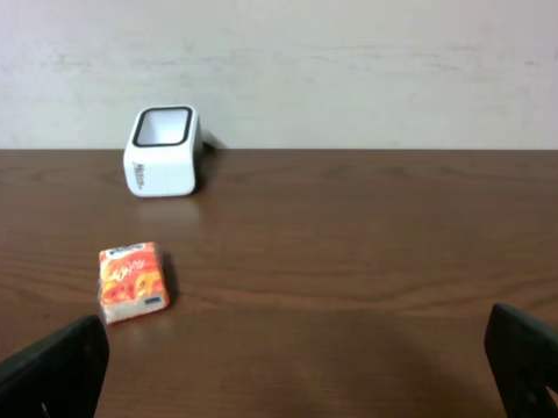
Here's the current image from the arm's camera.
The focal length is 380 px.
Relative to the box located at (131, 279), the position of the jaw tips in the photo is lower.
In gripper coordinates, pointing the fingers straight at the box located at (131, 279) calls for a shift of 13.3 cm to the left and 11.5 cm down.
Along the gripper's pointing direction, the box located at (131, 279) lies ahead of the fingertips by 19.0 cm.
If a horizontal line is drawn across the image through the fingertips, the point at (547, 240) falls above it.
